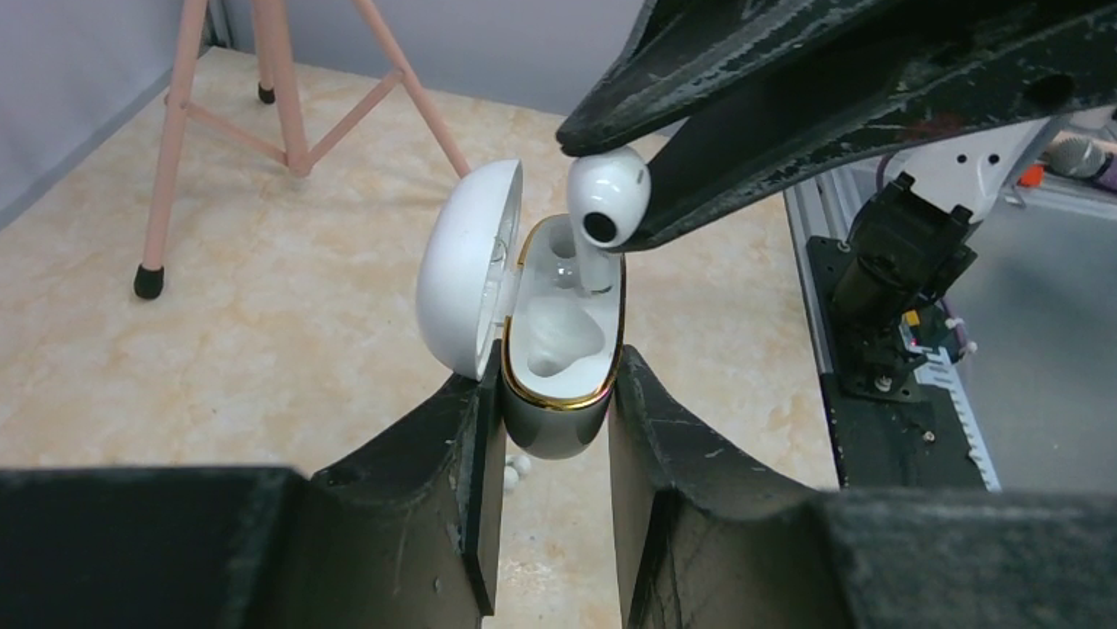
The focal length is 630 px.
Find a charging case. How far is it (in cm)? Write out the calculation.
Position in the image: (491, 298)
Endpoints: (436, 225), (610, 390)
Size in the image = √((610 - 436)² + (390 - 225)²) = 240 px
Real size ≈ 4.4 cm
Depth = focal length · real size / size in the image = 630 · 4.4 / 240 = 11.6 cm
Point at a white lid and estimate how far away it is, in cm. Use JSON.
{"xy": [465, 262], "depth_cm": 11.1}
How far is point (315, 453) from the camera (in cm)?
42.9
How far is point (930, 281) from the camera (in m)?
0.50
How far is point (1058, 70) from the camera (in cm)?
10.8
